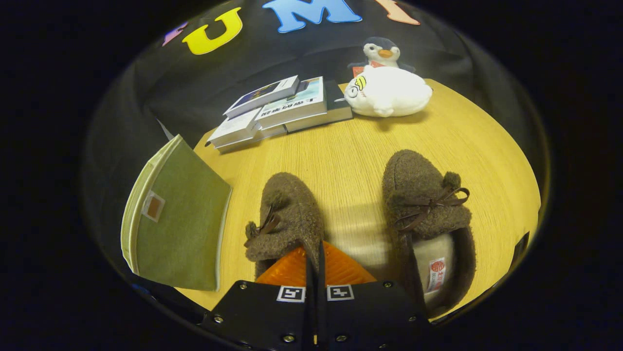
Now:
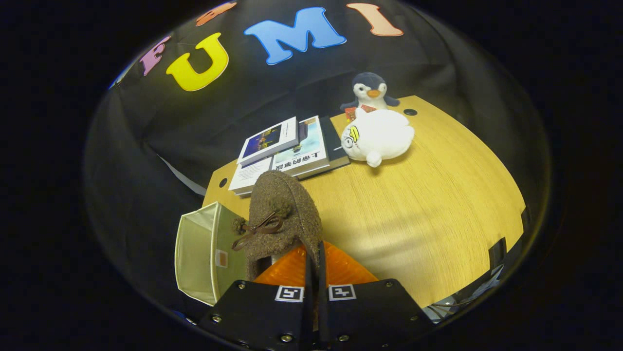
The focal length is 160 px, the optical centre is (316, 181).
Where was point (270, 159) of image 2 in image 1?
[260, 108]
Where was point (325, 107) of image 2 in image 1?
[333, 74]
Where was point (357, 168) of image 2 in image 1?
[362, 123]
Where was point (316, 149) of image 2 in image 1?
[313, 96]
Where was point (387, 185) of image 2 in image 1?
[400, 142]
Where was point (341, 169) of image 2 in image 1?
[341, 123]
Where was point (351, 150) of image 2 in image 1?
[355, 100]
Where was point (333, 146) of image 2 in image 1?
[334, 98]
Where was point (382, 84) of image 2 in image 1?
[395, 47]
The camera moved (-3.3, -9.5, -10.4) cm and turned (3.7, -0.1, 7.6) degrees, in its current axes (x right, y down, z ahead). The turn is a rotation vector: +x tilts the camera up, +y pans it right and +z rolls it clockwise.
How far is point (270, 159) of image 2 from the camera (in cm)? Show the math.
In image 1: (260, 108)
Lens distortion: too large to triangulate
Estimated depth: about 48.9 cm
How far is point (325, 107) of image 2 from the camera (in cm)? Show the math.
In image 1: (333, 74)
Lens distortion: too large to triangulate
Estimated depth: about 66.6 cm
